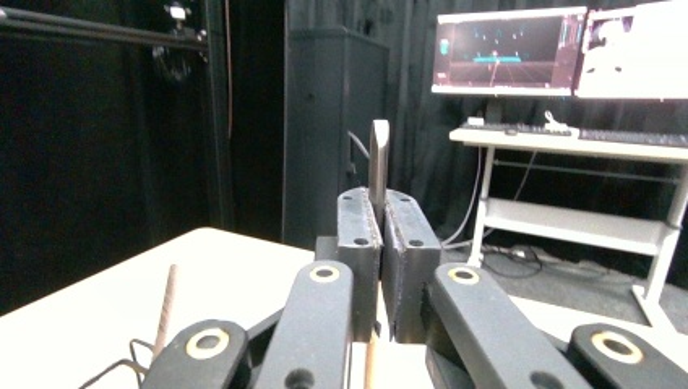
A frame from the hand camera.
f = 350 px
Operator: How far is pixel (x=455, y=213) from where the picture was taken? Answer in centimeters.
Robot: 207.1
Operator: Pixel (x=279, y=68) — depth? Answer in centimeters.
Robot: 142.2
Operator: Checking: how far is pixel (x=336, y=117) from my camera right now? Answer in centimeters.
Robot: 157.7
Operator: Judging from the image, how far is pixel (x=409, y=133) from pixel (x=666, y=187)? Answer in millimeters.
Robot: 1219
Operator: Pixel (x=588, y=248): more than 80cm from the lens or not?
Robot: yes
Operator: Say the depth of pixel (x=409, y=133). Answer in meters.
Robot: 2.114
